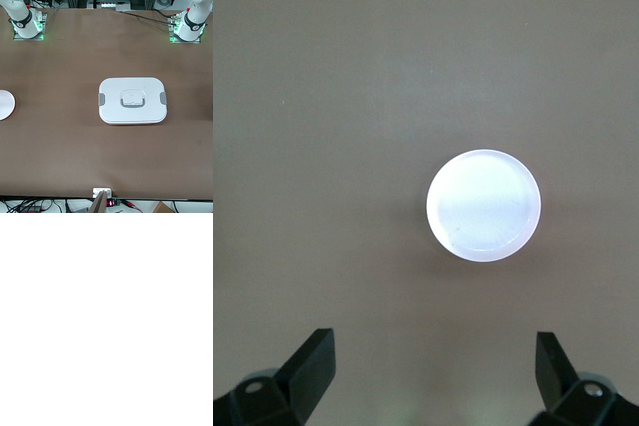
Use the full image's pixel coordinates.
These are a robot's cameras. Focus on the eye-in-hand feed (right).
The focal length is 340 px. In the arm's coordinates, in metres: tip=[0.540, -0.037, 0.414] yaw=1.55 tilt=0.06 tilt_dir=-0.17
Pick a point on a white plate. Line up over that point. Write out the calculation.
White plate: pixel (482, 205)
Going straight down, the gripper lands at: (453, 208)
Gap right in the image ~ 0.047 m
Gap up in the image ~ 0.004 m
Image right, in the arm's axes = (cos(yaw), sin(yaw)) = (cos(1.55), sin(1.55)) = (0.021, 1.000)
Image up, in the arm's axes = (-sin(yaw), cos(yaw)) = (-1.000, 0.021)
Move = gap right * image right + gap up * image up = 0.047 * (0.021, 1.000) + 0.004 * (-1.000, 0.021) = (-0.003, 0.047) m
Target = tip + move = (0.540, -0.037) + (-0.003, 0.047) = (0.537, 0.010) m
Distance to move = sqrt((-0.003)**2 + 0.047**2) = 0.047 m
Lined up before the move (within 0.02 m)? 0.047 >= 0.02, so no
